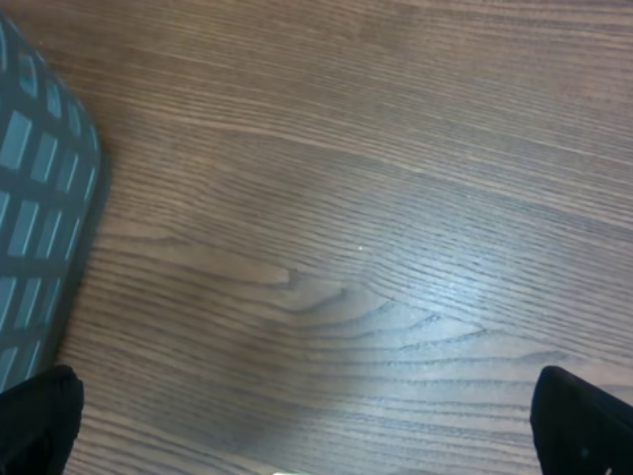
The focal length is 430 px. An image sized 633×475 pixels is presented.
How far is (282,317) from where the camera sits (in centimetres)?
28.3

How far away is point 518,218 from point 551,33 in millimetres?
139

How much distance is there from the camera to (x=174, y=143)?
29.9 centimetres

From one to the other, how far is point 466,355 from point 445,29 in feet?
0.751

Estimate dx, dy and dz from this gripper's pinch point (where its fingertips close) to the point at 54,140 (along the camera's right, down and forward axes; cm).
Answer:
(-12.4, -8.2, 10.9)

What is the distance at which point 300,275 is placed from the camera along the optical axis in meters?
0.287

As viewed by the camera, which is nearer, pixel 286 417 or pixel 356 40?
pixel 286 417

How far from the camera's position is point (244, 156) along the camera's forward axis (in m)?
0.298

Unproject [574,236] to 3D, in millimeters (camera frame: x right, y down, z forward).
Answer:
(173, 0, 292)

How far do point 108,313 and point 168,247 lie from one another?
0.194 ft

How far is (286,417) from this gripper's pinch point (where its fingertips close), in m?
0.198

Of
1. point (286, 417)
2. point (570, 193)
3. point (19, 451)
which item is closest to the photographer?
point (19, 451)

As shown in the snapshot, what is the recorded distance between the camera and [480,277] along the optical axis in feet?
0.945

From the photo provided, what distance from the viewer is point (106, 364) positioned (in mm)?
278

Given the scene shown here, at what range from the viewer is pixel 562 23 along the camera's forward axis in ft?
1.027

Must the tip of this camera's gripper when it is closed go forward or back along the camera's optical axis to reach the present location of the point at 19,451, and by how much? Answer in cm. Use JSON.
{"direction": "back", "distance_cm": 2.3}

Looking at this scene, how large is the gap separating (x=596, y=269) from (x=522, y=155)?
91mm

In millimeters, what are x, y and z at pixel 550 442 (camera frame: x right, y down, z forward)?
(47, 41, 87)

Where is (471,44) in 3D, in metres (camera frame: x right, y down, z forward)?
(0.111, -0.139, 0.310)

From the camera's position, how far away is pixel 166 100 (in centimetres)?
30.3

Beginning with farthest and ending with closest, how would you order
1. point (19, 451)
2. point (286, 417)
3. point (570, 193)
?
point (570, 193) > point (286, 417) > point (19, 451)

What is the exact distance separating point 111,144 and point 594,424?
0.311 m

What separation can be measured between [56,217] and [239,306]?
0.121m

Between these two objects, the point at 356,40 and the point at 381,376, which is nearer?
the point at 381,376

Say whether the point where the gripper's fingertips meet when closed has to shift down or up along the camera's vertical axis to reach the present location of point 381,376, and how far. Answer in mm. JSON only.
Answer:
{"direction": "down", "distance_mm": 56}

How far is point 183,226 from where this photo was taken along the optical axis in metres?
0.291
